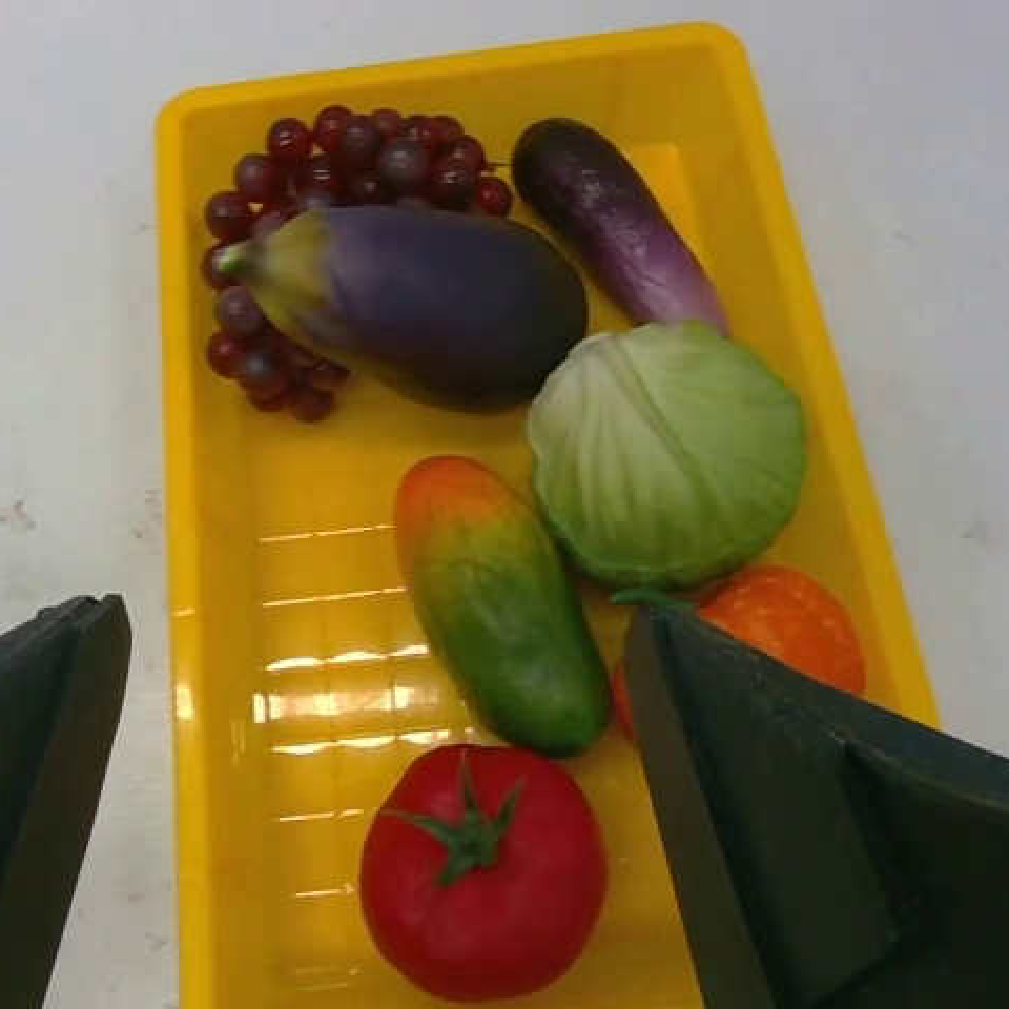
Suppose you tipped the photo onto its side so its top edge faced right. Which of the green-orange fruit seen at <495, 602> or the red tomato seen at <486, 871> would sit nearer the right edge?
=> the green-orange fruit
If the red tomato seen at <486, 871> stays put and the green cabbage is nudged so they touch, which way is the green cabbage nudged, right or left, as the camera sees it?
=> left
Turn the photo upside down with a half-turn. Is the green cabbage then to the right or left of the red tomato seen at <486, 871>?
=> left
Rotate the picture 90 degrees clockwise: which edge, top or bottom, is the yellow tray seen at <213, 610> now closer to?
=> top
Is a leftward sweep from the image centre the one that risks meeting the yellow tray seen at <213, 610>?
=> yes
